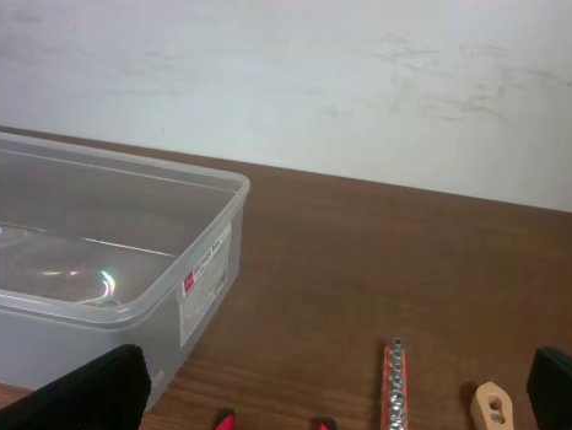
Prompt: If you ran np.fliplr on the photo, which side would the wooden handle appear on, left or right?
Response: Left

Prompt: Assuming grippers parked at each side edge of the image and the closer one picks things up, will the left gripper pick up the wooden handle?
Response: No

